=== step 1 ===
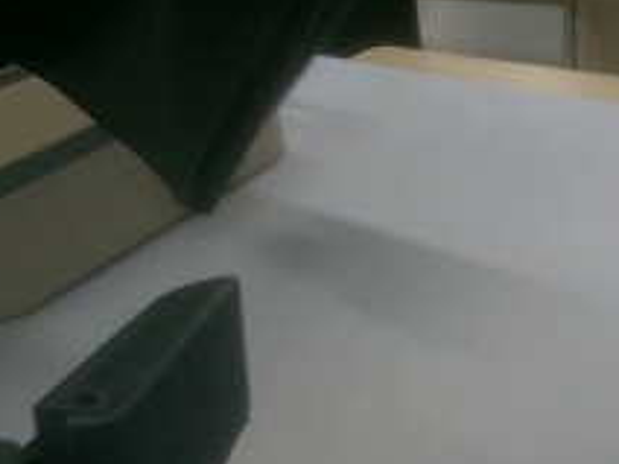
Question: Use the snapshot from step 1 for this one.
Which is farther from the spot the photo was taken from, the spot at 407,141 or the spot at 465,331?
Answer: The spot at 407,141.

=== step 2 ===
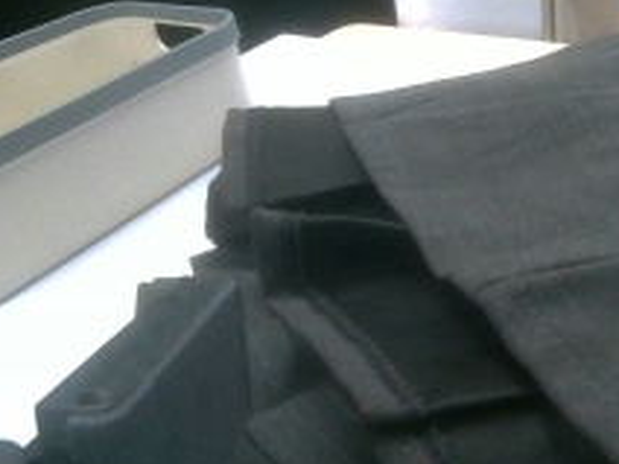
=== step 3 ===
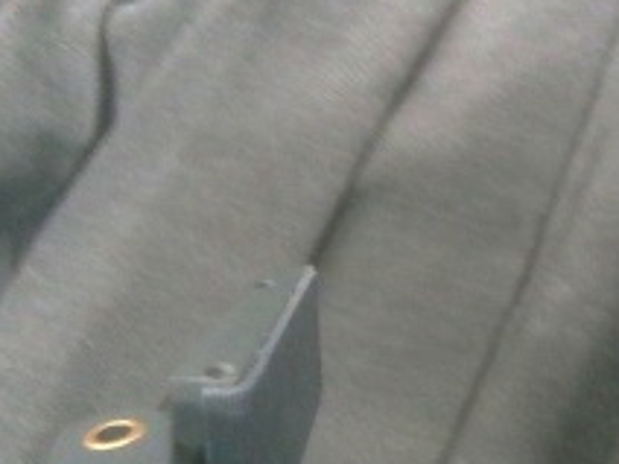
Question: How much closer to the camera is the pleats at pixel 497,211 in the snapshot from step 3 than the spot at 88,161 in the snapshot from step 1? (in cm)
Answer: 23.5 cm.

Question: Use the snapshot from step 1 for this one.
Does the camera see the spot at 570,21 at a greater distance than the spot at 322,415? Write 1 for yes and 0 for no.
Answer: 1

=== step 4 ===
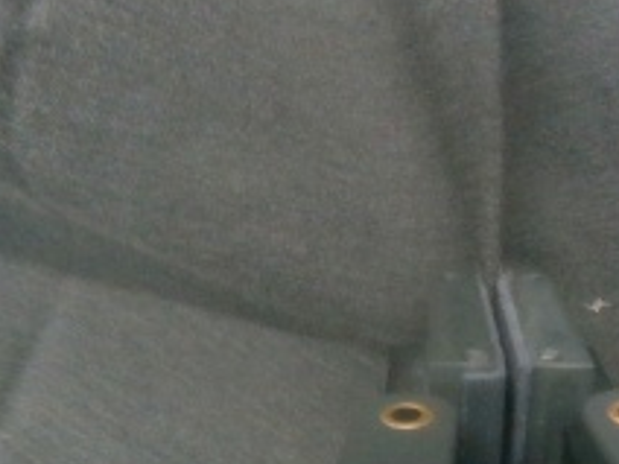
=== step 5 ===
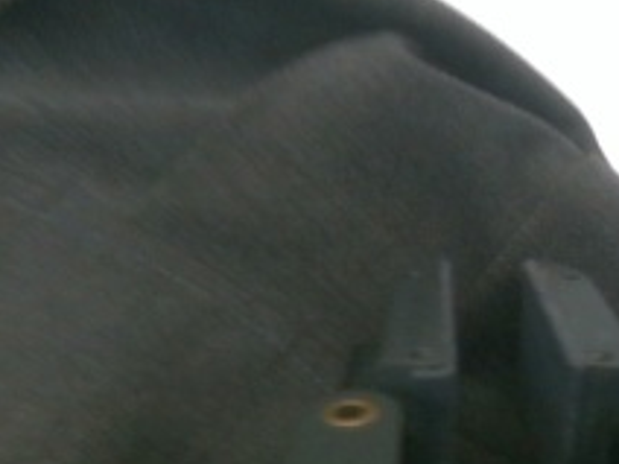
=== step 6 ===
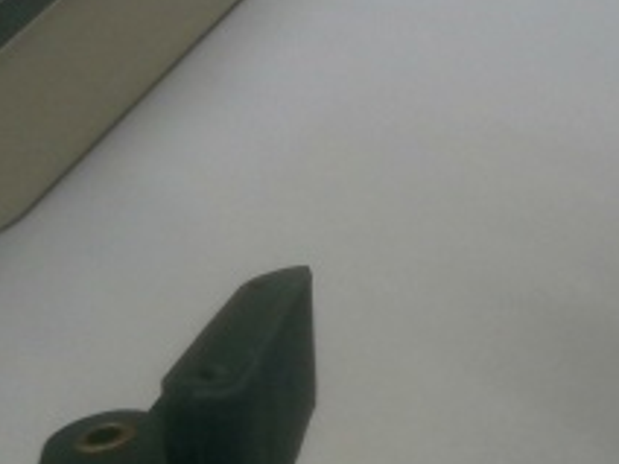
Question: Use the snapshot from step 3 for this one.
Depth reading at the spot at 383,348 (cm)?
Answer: 16.8 cm.

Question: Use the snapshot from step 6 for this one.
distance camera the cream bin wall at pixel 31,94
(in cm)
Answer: 36.3 cm.

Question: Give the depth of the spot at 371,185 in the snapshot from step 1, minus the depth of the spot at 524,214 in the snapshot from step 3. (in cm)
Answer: 28.0 cm.

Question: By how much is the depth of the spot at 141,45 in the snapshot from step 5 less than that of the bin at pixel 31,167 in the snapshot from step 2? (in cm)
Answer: 24.6 cm.

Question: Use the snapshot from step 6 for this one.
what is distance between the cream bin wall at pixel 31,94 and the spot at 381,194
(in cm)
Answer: 19.4 cm.

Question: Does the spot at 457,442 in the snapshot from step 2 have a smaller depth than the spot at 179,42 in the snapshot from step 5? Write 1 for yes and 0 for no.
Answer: 1

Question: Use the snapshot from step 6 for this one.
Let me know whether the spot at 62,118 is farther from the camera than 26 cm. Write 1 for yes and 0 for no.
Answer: 1

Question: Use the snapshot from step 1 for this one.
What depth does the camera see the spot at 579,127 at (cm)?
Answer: 45.2 cm.

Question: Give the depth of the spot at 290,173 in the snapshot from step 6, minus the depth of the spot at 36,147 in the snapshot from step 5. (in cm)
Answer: 18.6 cm.

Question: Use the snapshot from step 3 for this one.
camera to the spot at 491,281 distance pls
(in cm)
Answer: 16.5 cm.

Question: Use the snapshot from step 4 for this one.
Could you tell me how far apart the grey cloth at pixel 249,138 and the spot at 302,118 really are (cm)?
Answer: 1.3 cm.

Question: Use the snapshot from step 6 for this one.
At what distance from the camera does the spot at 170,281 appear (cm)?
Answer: 31.4 cm.

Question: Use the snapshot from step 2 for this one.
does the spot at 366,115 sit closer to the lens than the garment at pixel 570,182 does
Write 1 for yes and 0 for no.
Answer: 0

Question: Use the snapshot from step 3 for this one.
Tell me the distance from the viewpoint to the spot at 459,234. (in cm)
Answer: 17.3 cm.

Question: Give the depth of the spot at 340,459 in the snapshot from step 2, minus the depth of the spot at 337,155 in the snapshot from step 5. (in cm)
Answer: 3.3 cm.

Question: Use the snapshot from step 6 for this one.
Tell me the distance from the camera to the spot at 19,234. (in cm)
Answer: 37.9 cm.

